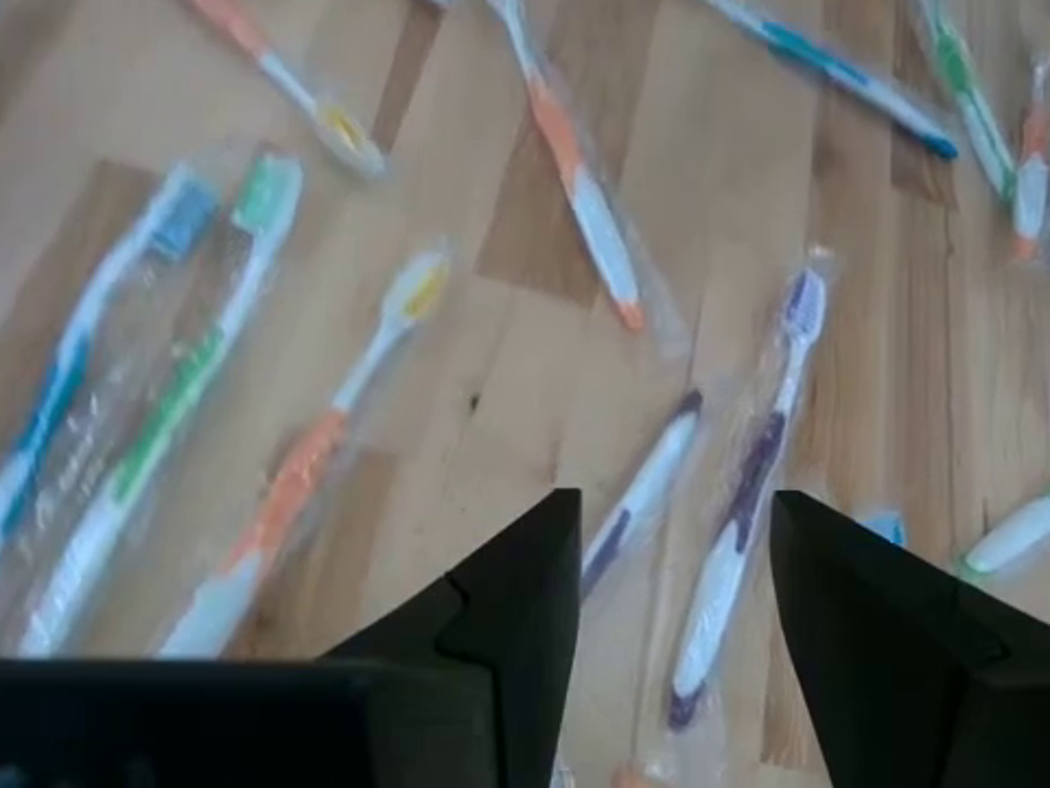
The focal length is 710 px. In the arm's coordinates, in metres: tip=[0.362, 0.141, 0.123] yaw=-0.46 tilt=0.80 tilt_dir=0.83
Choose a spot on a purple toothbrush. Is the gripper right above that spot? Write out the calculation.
Purple toothbrush: at (753, 493)
Going straight down, the gripper lands at: (526, 610)
Error right in the image ≈ 0.082 m
Error up in the image ≈ 0.045 m
Image right, in the arm's axes = (cos(yaw), sin(yaw)) = (cos(-0.46), sin(-0.46)) = (0.896, -0.444)
Image up, in the arm's axes = (-sin(yaw), cos(yaw)) = (0.444, 0.896)
Move = error right * image right + error up * image up = 0.082 * (0.896, -0.444) + 0.045 * (0.444, 0.896) = (0.093, 0.004) m
Goal = tip + move = (0.362, 0.141) + (0.093, 0.004) = (0.455, 0.145) m
Length of the move = sqrt(0.093^2 + 0.004^2) = 0.093 m
Lined up (within 0.02 m)? 0.093 >= 0.02, so no
